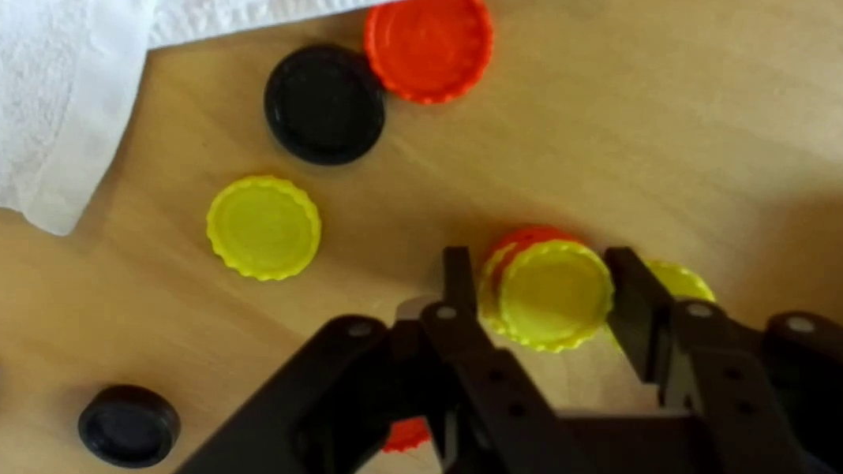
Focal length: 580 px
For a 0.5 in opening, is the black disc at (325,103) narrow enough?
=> no
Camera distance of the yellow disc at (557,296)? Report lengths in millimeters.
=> 156 mm
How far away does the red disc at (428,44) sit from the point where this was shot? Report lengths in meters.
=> 0.14 m
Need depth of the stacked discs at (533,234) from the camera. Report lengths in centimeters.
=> 16 cm
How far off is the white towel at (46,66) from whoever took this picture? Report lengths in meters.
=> 0.14 m
